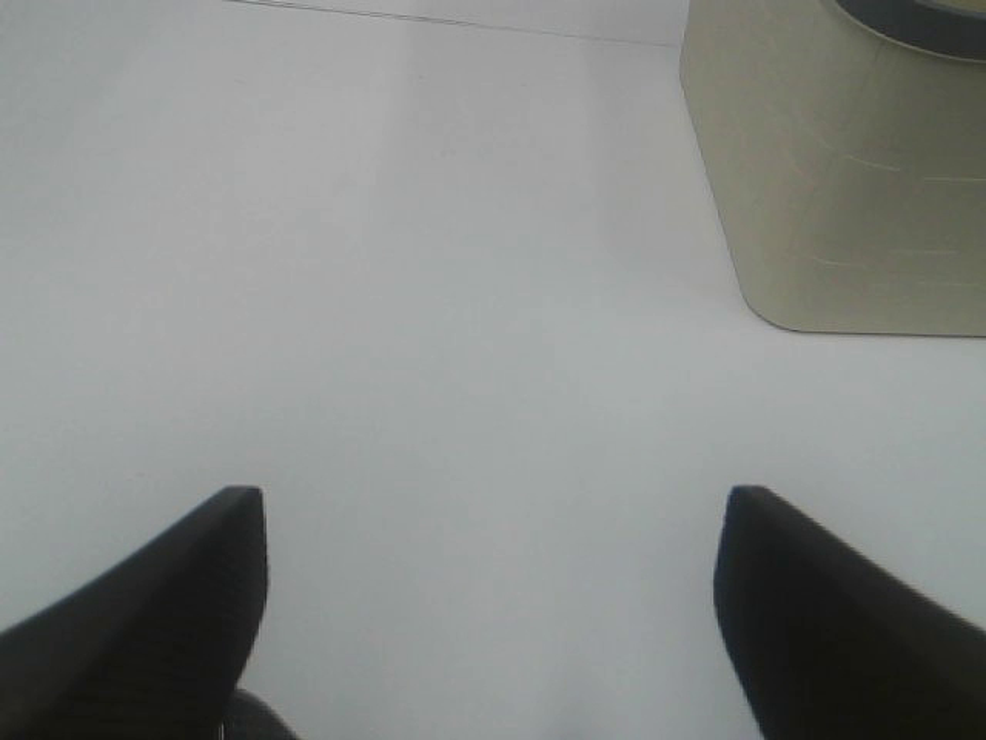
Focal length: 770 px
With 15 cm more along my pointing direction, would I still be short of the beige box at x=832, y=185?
Yes
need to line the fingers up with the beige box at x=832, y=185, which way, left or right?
Right for the beige box at x=832, y=185.
